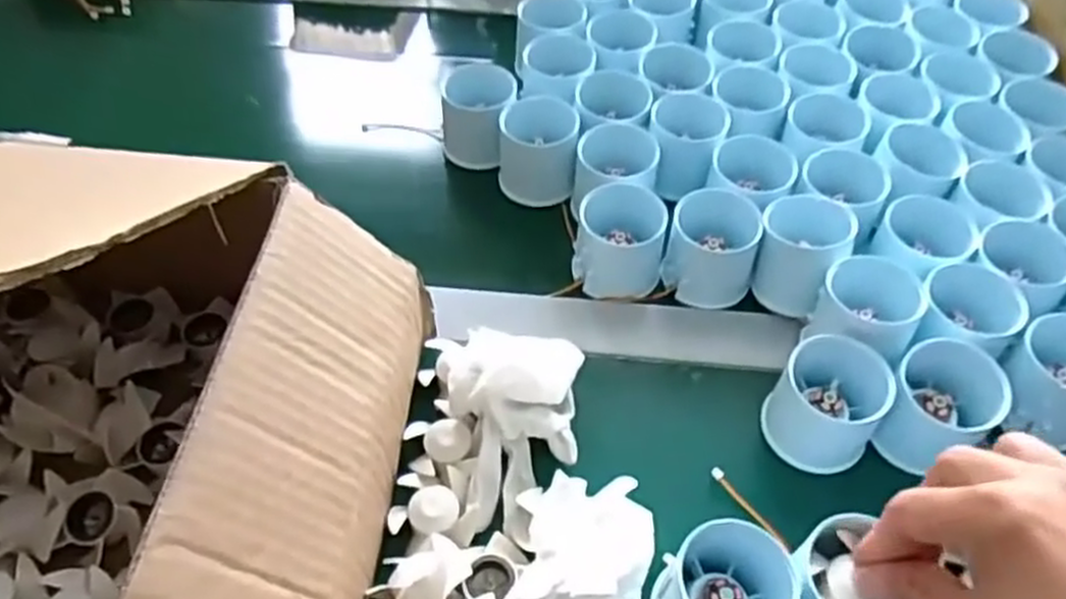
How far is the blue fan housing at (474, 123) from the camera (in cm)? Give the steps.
Edges: (478, 63), (478, 170)
Real size ~ 7.4 cm
Apparent size = 170 - 63 = 107 px
Focal length ~ 810 px
Distance = focal length * real size / apparent size = 810 * 7.4 / 107 = 56.0 cm
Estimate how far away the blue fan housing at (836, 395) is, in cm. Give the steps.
Edges: (862, 342), (791, 466)
Real size ~ 7.4 cm
Apparent size = sqrt((862 - 791)**2 + (466 - 342)**2) = 143 px
Distance = focal length * real size / apparent size = 810 * 7.4 / 143 = 41.9 cm
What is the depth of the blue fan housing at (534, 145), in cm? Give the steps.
Edges: (539, 96), (539, 207)
Real size ~ 7.5 cm
Apparent size = 207 - 96 = 111 px
Distance = focal length * real size / apparent size = 810 * 7.5 / 111 = 54.7 cm
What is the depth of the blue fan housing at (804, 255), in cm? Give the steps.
Edges: (802, 194), (802, 318)
Real size ~ 7.3 cm
Apparent size = 318 - 194 = 124 px
Distance = focal length * real size / apparent size = 810 * 7.3 / 124 = 47.7 cm
